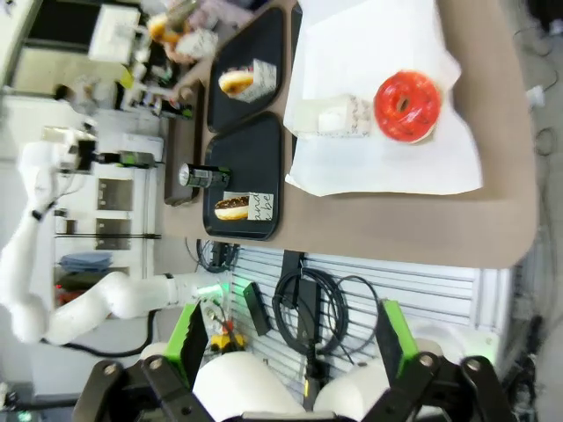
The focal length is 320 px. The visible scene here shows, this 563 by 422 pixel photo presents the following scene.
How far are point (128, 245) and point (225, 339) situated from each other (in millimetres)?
3640

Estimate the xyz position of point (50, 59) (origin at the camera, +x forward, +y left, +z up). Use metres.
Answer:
(3.003, 3.040, 2.075)

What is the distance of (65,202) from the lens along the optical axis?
3.479 meters

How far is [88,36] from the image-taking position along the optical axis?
110.01 inches

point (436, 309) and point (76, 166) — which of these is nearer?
point (436, 309)

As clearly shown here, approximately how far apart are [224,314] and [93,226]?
11.656 ft

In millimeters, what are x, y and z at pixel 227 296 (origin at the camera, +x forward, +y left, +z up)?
(1048, 186, -270)

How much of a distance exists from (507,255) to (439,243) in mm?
90

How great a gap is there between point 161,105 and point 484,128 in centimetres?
88.9

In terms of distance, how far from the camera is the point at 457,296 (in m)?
0.467

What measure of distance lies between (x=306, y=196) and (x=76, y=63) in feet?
14.274

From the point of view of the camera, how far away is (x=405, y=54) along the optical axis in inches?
14.18

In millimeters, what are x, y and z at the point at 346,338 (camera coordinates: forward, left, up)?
(655, -140, -265)

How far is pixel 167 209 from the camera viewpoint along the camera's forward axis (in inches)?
45.17

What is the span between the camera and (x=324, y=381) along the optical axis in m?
0.670

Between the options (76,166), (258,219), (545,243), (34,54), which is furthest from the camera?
(34,54)

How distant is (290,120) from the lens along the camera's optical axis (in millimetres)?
538

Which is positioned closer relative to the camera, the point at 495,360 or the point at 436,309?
the point at 495,360

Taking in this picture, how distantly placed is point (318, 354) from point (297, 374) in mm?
133

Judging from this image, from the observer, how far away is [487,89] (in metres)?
0.304

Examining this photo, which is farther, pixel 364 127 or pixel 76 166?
pixel 76 166

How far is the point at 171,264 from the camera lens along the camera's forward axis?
3830 mm

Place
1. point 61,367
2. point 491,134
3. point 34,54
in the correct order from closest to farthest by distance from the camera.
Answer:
point 491,134, point 34,54, point 61,367
